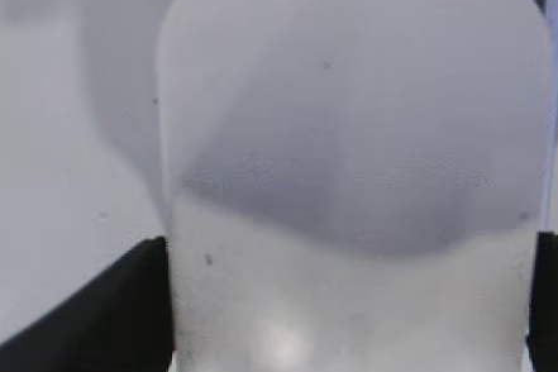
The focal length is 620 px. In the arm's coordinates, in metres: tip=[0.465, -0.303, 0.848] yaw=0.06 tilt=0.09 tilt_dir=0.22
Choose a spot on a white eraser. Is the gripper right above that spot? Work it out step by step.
White eraser: pixel (352, 118)
Where the gripper would land: (351, 275)
Offset right in the picture ≈ -0.001 m
Offset up in the picture ≈ 0.035 m
Picture right, in the arm's axes = (cos(yaw), sin(yaw)) = (cos(0.06), sin(0.06)) = (0.998, 0.060)
Picture up, in the arm's axes = (-sin(yaw), cos(yaw)) = (-0.060, 0.998)
Move = offset right × picture right + offset up × picture up = -0.001 × (0.998, 0.060) + 0.035 × (-0.060, 0.998) = (-0.003, 0.035) m
Goal = tip + move = (0.465, -0.303) + (-0.003, 0.035) = (0.462, -0.268) m
Distance to move = √((-0.003)² + 0.035²) = 0.035 m
Lined up (within 0.02 m)? 0.035 ≥ 0.02, so no
